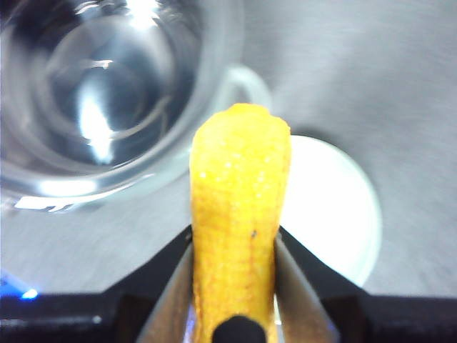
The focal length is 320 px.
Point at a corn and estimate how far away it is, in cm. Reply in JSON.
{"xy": [240, 156], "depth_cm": 10.1}
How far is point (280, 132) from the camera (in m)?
0.11
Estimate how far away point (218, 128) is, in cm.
10.7
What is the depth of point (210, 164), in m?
0.10
